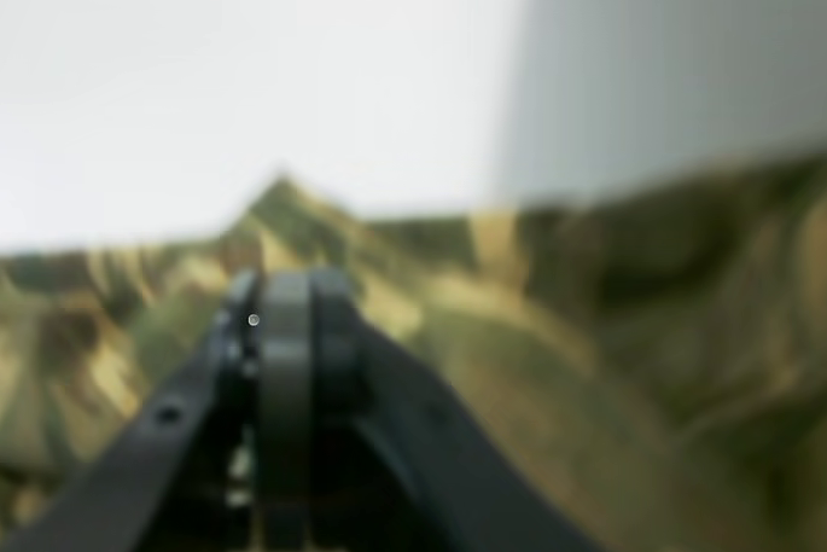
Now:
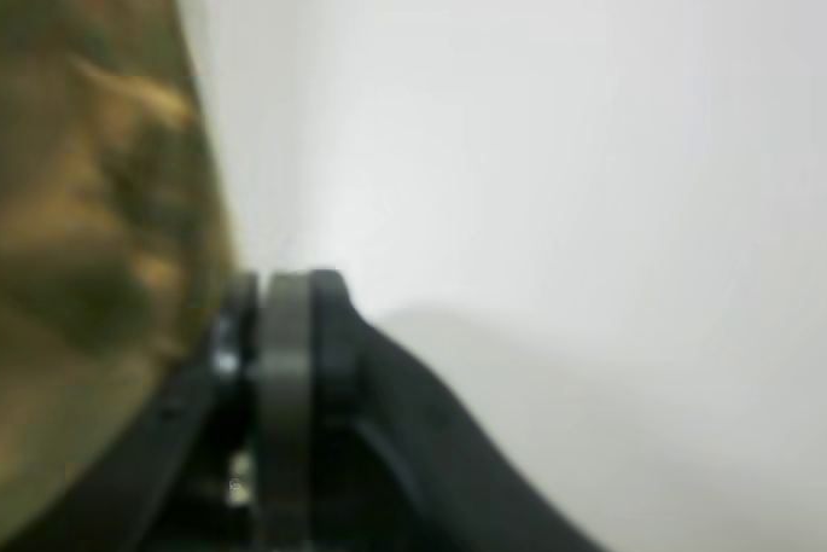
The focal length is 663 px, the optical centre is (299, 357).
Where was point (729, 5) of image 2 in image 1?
[384, 116]
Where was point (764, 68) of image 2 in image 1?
[398, 139]
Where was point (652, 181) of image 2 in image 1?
[362, 185]
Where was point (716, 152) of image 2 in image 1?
[384, 172]
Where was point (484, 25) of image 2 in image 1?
[289, 124]
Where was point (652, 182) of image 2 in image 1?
[362, 185]
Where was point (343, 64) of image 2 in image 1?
[222, 141]
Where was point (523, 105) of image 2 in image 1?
[308, 157]
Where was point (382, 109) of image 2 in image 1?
[243, 161]
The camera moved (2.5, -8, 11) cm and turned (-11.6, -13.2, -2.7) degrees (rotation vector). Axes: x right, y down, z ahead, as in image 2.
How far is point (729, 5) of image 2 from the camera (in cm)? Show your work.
Match in image 1: (384, 116)
Lens distortion: small
Corrected for the turn = (384, 116) rotated by (11.6, 13.2, 2.7) degrees = (583, -64)
Shift in x = 583 - 729 = -146 px
Pixels from centre = 583 - 299 = 284 px
Depth = (focal length · move right - pixels from centre · move ahead) / shift = (663 · 2.5 - 284 · 11) / (-146) = (1657.5 - 3124) / (-146) = -1466.5 / (-146) = 10.0 cm
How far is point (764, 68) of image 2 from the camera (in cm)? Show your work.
Match in image 1: (398, 139)
Lens distortion: small
Corrected for the turn = (398, 139) rotated by (11.6, 13.2, 2.7) degrees = (598, -36)
Shift in x = 598 - 764 = -166 px
Pixels from centre = 598 - 299 = 299 px
Depth = (focal length · move right - pixels from centre · move ahead) / shift = (663 · 2.5 - 299 · 11) / (-166) = (1657.5 - 3289) / (-166) = -1631.5 / (-166) = 9.8 cm
